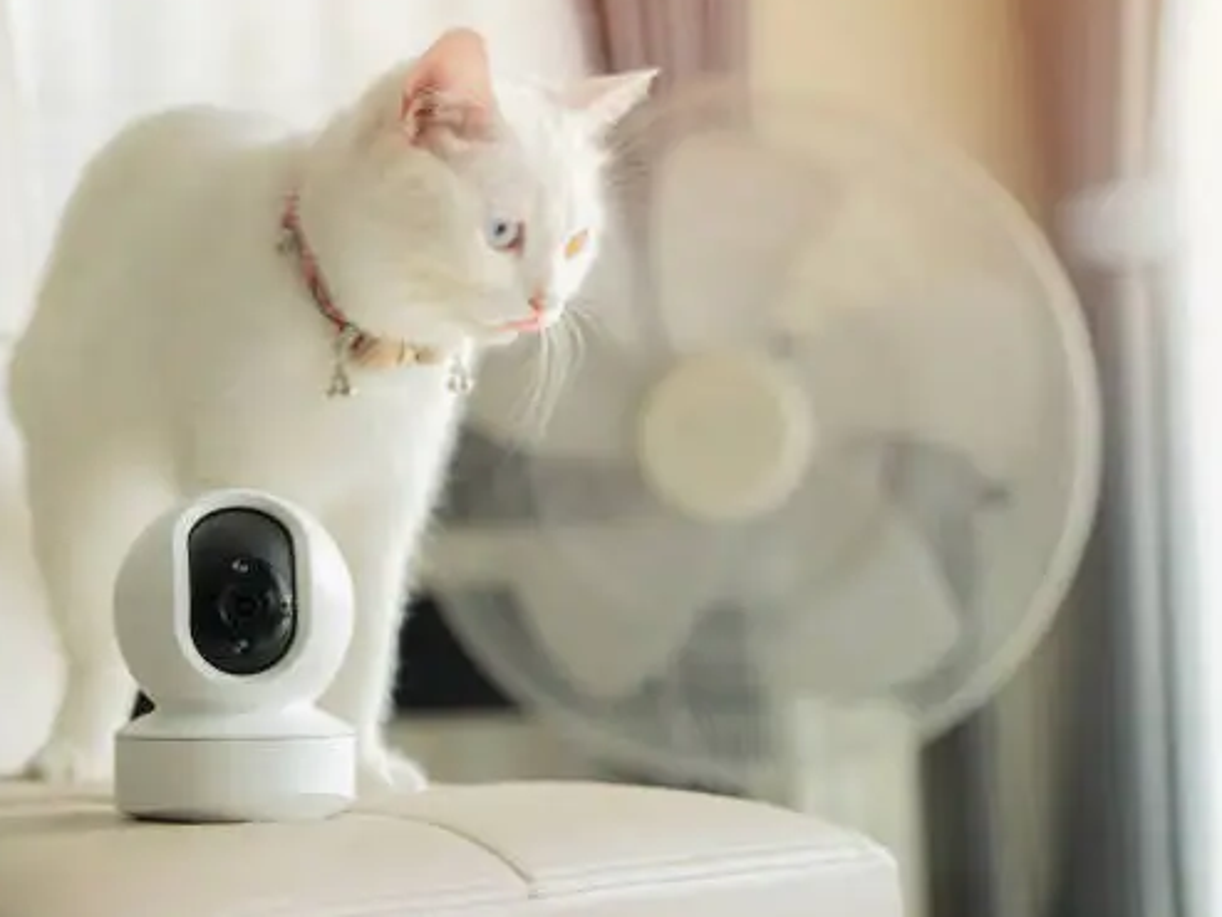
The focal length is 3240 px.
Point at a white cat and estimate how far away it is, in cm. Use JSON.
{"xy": [278, 328], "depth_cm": 129.5}
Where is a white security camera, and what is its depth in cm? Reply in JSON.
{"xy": [234, 665], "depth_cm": 114.5}
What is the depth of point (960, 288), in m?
1.586
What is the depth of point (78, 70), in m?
1.761
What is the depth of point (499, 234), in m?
1.286
